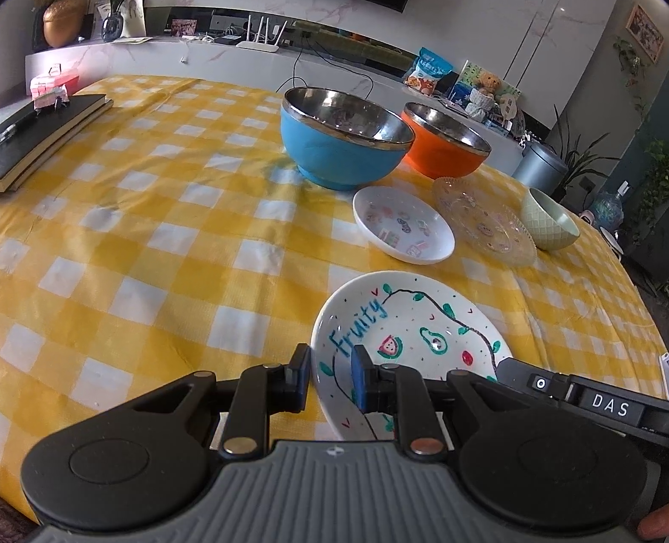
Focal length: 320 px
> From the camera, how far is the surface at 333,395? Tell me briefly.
It's roughly 14.9 cm from the lens.
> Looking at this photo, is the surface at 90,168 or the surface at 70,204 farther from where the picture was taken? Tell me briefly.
The surface at 90,168 is more distant.
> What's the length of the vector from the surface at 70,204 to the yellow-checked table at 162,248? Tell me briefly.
Just about 10.8 cm.
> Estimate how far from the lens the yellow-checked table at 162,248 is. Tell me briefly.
The depth is 19.3 cm.
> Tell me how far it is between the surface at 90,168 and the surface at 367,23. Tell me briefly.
The distance is about 166.4 cm.
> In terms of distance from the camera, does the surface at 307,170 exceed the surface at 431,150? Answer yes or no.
no
